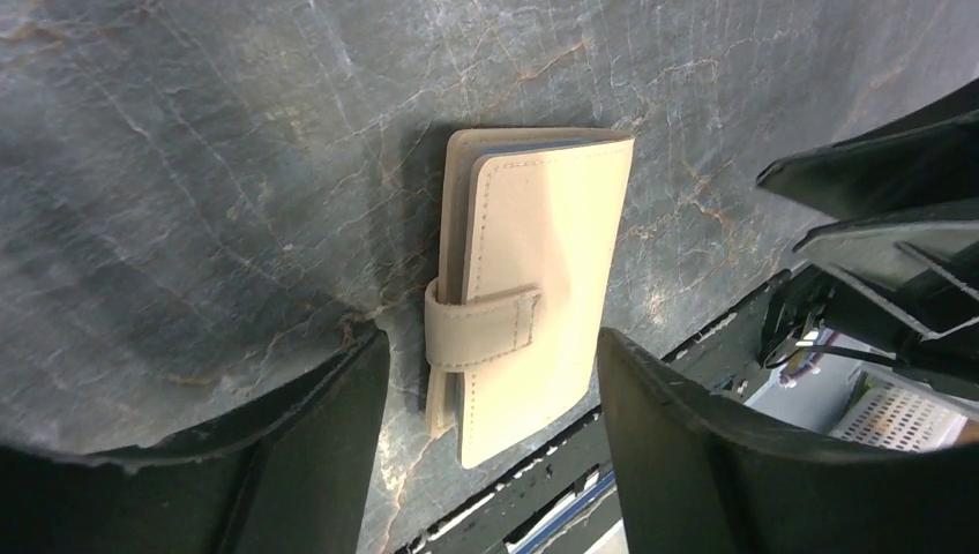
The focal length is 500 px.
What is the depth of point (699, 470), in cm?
7.3
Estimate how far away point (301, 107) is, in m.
0.114
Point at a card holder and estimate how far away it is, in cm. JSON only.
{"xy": [535, 179], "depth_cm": 13.7}
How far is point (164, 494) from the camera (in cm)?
4.9
